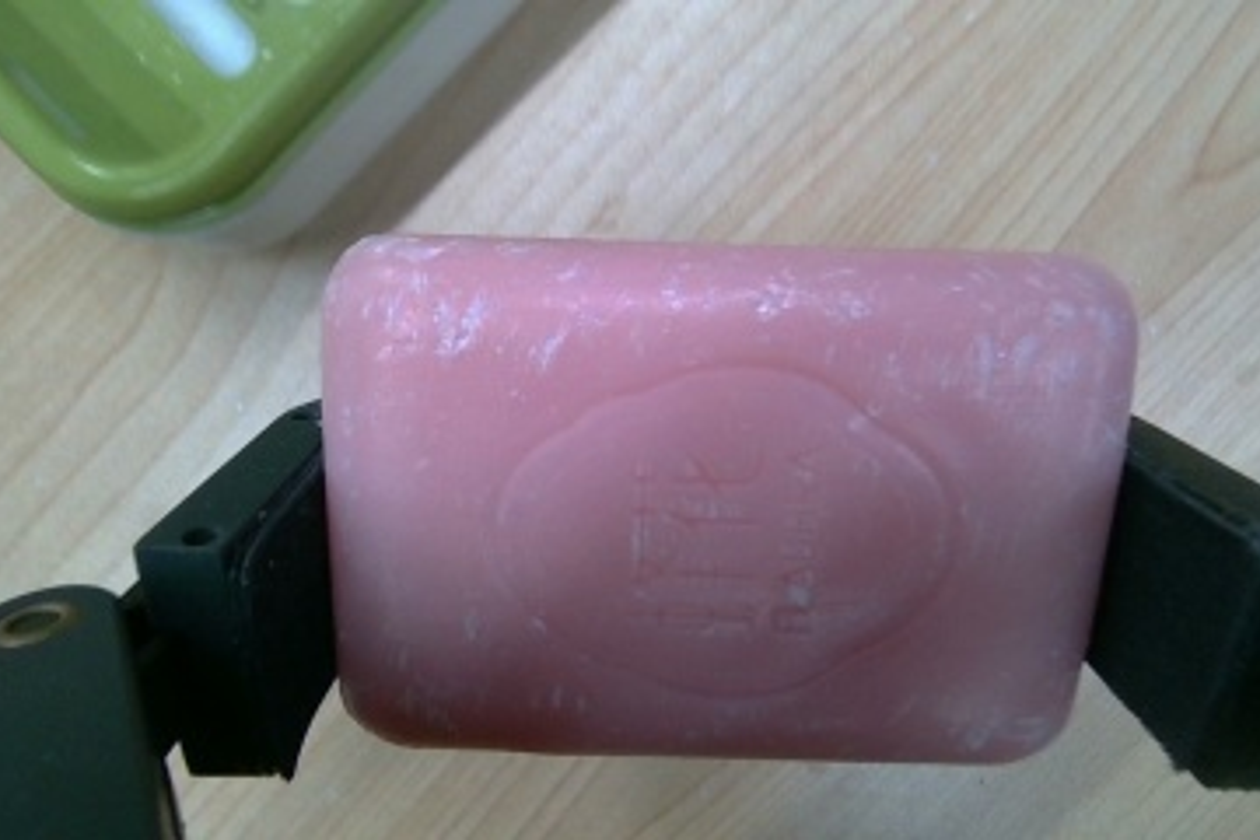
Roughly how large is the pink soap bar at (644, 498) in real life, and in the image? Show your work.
Real size: about 7.5 cm
Edge pixels: (331, 489), (1111, 513)
Apparent size = sqrt((1111 - 331)^2 + (513 - 489)^2) = 780 px
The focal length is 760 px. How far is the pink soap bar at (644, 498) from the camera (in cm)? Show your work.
Distance = focal length * real size / apparent size = 760 * 7.5 / 780 = 7.3 cm
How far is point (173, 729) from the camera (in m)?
0.067
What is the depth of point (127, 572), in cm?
14.4
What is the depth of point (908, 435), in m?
0.068
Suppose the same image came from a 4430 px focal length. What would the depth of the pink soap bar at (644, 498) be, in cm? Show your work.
Distance = focal length * real size / apparent size = 4430 * 7.5 / 780 = 42.6 cm
